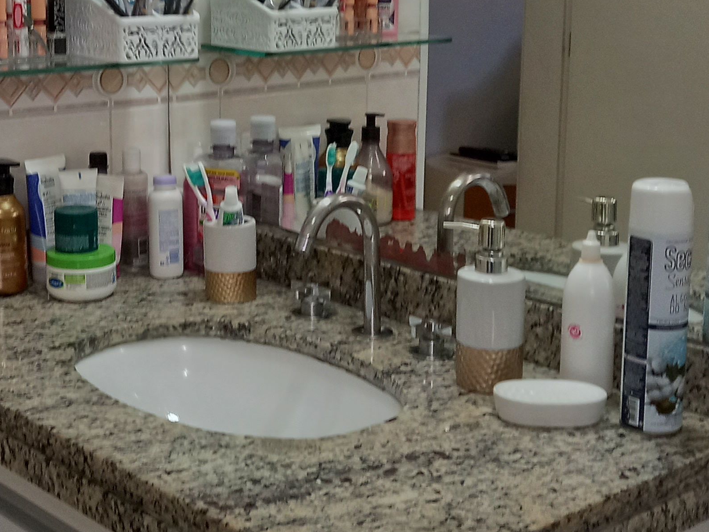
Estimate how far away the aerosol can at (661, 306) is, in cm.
116.7
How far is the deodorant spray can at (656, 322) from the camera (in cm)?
116.7
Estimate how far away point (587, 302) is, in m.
1.225
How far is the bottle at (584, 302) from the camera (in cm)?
124.9
